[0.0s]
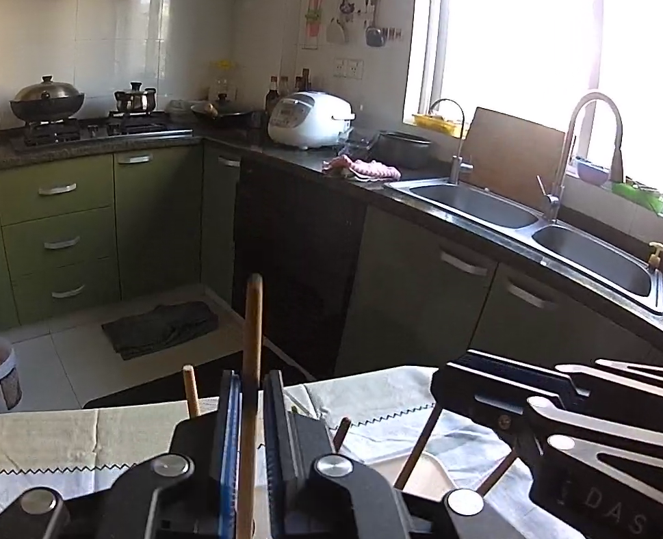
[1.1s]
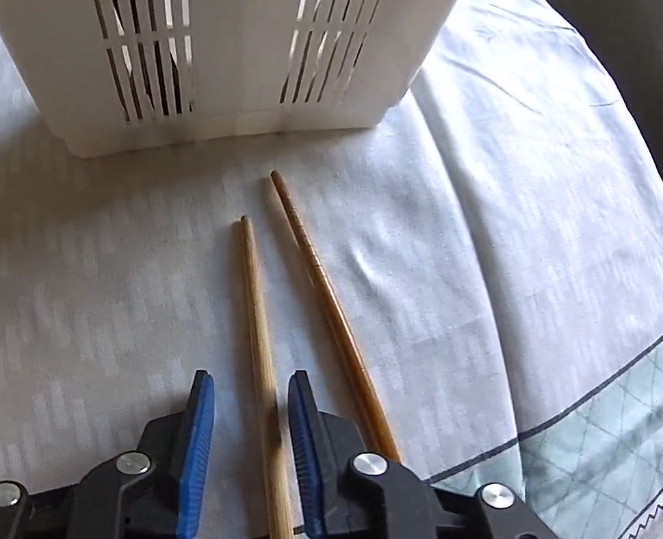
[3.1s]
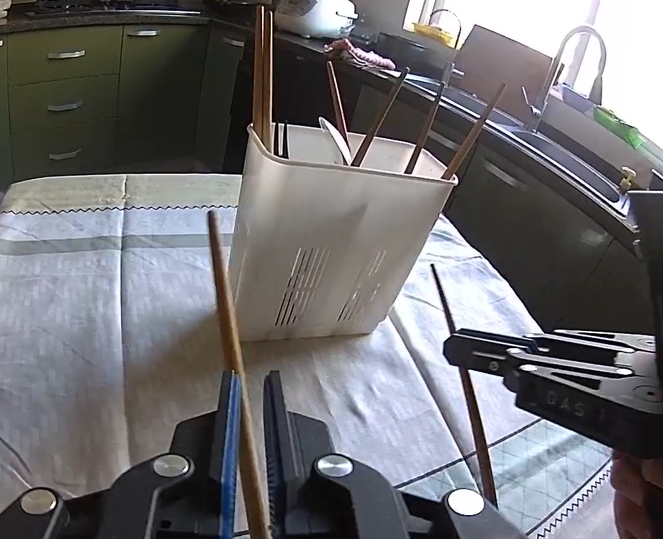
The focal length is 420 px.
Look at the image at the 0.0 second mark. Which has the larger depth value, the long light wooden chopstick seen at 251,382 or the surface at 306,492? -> the long light wooden chopstick seen at 251,382
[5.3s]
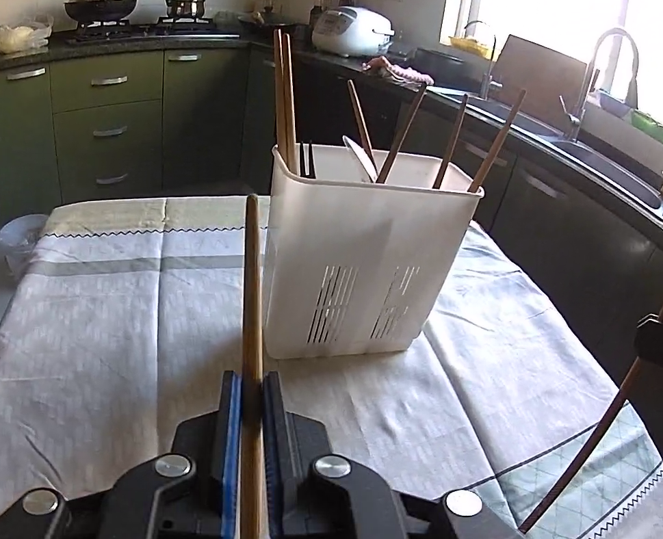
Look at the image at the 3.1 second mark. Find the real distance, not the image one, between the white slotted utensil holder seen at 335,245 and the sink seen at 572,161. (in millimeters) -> about 1181 millimetres
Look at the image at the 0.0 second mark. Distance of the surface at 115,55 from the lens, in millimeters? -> about 1647 millimetres
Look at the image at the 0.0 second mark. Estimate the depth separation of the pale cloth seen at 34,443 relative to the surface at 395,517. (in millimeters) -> about 255 millimetres
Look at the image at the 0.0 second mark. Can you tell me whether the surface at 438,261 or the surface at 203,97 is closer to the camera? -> the surface at 438,261
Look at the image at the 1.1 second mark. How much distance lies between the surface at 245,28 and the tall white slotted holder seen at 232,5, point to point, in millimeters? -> about 9 millimetres
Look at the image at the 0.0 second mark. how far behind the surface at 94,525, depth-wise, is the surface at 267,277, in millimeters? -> about 1462 millimetres
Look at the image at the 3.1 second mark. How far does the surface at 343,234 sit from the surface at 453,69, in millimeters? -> about 1411 millimetres
